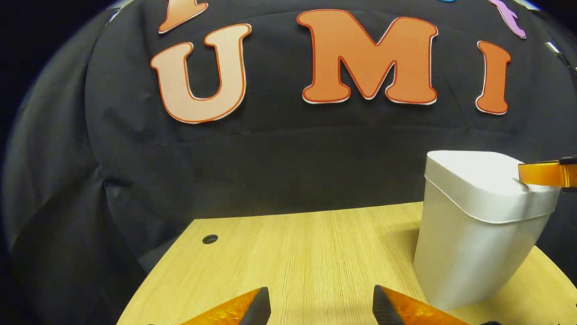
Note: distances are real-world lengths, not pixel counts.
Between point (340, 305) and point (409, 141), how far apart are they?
0.306 meters

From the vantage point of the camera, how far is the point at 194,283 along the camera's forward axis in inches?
10.14

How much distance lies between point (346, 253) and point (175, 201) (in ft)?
1.200

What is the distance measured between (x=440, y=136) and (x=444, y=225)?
226 millimetres

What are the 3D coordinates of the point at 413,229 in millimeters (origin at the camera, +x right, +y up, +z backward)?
(216, -125, -309)

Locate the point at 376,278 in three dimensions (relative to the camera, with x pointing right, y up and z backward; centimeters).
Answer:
(11.3, -17.1, -22.5)

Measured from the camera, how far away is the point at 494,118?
27.3 centimetres

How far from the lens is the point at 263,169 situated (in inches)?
15.05

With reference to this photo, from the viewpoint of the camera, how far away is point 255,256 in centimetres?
30.9

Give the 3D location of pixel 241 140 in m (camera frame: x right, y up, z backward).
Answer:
(-0.081, 0.045, -0.362)

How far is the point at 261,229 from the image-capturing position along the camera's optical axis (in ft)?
1.270

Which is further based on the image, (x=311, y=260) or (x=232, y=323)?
(x=311, y=260)

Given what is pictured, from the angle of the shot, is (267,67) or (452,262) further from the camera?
(267,67)

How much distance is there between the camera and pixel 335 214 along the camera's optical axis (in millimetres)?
399

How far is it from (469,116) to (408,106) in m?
0.134

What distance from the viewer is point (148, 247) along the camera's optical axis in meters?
0.425

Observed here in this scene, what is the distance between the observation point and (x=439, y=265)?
0.521 feet

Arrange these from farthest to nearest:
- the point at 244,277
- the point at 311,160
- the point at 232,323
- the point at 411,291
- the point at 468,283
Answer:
the point at 311,160
the point at 244,277
the point at 411,291
the point at 468,283
the point at 232,323

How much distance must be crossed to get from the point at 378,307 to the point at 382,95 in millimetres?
317

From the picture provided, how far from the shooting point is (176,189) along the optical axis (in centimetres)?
40.9

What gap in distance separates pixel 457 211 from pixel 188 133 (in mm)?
412

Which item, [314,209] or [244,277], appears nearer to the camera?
[244,277]

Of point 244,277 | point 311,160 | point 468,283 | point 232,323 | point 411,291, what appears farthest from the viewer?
point 311,160
